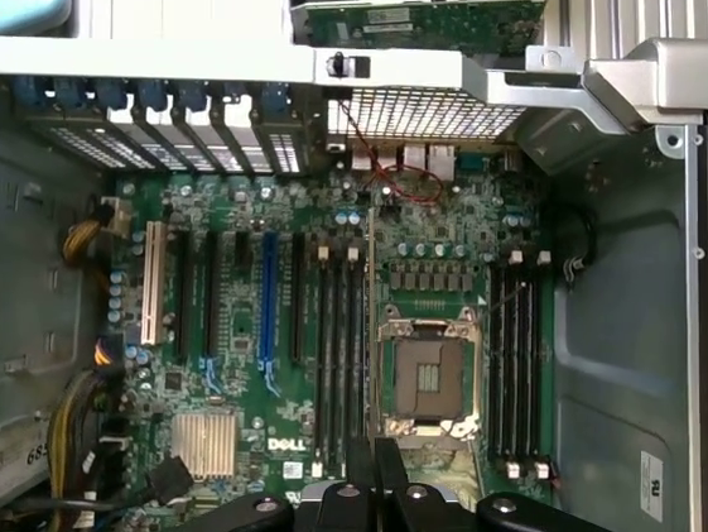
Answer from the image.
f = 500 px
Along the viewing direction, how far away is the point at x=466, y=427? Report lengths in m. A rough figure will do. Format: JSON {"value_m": 0.36}
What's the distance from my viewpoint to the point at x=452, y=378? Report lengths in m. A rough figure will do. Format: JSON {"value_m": 0.36}
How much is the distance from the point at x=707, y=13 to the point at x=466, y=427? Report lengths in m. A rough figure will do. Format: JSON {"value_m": 0.38}
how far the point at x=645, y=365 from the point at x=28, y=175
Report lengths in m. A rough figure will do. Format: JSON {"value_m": 0.34}
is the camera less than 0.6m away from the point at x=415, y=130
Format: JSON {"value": true}
